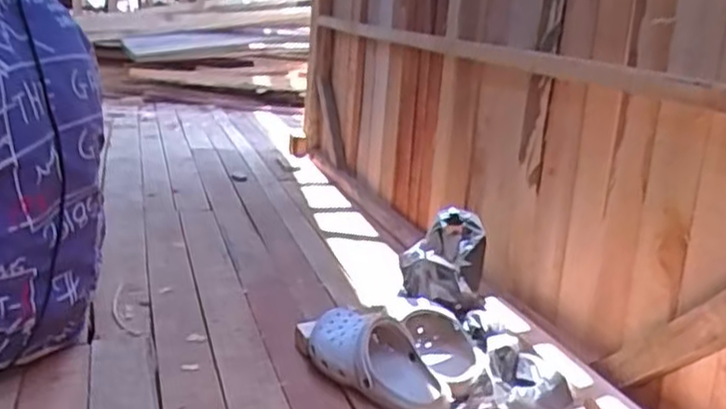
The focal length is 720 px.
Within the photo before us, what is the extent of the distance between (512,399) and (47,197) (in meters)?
0.719

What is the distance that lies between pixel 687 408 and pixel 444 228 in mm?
500

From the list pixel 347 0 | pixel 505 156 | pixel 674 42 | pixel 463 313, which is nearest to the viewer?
pixel 674 42

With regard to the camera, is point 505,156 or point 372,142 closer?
point 505,156

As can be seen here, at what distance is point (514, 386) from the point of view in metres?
1.017

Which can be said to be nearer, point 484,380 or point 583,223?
point 484,380

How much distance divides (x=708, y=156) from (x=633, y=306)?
10.78 inches

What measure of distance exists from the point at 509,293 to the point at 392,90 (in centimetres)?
76.3

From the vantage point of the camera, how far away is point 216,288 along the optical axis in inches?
58.26

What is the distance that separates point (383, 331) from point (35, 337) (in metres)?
0.514

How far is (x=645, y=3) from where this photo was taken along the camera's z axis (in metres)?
1.027

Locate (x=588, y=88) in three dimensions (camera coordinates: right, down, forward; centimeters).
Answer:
(37.2, -19.0, 116.7)

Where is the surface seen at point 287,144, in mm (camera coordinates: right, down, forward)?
(-264, -208, 2512)

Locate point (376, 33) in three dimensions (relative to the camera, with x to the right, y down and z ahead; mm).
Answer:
(37, -472, 1969)

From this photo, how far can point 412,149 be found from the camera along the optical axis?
183.9 cm

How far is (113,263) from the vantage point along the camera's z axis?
4.895ft

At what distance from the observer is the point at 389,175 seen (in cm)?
206.1

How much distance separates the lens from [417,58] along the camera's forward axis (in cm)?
176.8

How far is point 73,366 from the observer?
1126 millimetres

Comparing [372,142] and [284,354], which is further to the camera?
[372,142]

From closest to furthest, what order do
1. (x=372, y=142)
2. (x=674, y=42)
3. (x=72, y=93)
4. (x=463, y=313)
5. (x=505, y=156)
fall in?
(x=674, y=42) < (x=72, y=93) < (x=463, y=313) < (x=505, y=156) < (x=372, y=142)

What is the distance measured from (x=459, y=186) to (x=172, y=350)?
801mm

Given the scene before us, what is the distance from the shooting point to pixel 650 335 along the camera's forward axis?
101.9 cm
